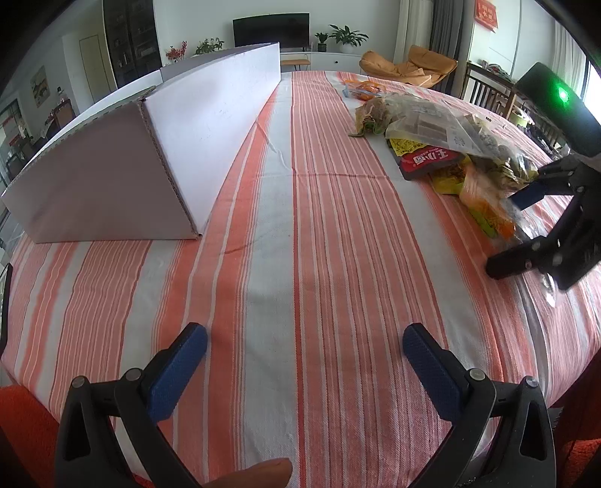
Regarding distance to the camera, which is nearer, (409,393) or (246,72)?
(409,393)

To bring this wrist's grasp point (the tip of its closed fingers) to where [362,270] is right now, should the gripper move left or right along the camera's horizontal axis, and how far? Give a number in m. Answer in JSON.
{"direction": "right", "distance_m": 0.034}

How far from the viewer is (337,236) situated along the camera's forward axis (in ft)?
0.475

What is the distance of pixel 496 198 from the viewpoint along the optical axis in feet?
0.484

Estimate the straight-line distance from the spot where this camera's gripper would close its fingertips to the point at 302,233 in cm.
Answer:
5.4

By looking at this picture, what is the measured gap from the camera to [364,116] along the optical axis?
0.220 meters

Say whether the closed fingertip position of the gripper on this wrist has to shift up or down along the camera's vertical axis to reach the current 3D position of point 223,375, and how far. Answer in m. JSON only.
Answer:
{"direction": "down", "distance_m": 0.021}

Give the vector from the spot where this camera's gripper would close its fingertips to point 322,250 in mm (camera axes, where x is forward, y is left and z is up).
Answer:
(8, -12, 40)

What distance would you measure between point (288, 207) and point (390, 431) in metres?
0.150

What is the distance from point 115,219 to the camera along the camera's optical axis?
0.124 metres

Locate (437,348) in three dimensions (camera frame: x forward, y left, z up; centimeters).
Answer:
(7.8, -5.4, -3.6)

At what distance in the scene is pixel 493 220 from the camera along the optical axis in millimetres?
143

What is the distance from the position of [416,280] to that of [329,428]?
95mm

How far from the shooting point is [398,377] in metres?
0.096

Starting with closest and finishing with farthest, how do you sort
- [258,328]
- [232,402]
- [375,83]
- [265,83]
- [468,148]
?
1. [232,402]
2. [258,328]
3. [468,148]
4. [265,83]
5. [375,83]

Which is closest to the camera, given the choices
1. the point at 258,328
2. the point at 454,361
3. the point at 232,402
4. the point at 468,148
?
the point at 454,361

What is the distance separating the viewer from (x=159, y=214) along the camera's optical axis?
12.4 centimetres

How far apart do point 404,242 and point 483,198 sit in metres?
0.095

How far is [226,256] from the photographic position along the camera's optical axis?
13.6 cm

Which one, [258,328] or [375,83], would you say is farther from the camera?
[375,83]

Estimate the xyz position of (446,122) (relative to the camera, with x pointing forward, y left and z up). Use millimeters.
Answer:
(178, -149, 143)

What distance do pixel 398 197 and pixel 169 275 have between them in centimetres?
17.2

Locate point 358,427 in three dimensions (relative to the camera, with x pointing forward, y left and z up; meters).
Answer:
(0.084, -0.025, -0.076)

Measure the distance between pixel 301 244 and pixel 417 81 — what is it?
1.910 metres

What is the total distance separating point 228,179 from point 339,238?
109 mm

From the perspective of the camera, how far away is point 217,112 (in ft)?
0.470
